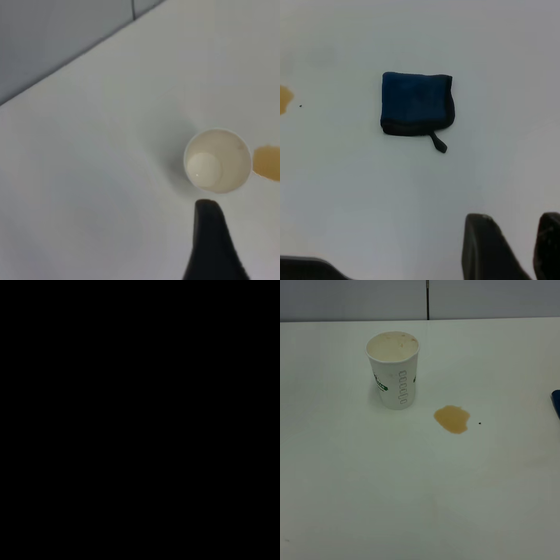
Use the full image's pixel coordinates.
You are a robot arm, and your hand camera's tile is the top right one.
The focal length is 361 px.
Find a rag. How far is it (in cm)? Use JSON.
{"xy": [415, 102], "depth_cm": 57.0}
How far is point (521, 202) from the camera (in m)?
0.49
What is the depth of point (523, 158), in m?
0.53
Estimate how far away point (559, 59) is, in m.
0.62
